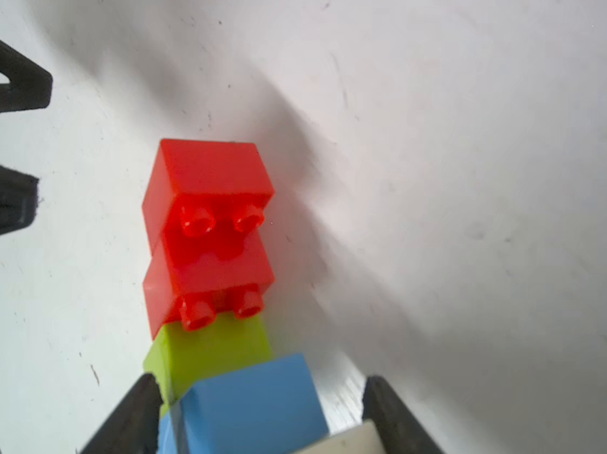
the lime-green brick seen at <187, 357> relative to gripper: 0.7 inches to the left, 0.3 inches up, 0.2 inches forward
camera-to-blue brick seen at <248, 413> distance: 3.2 inches
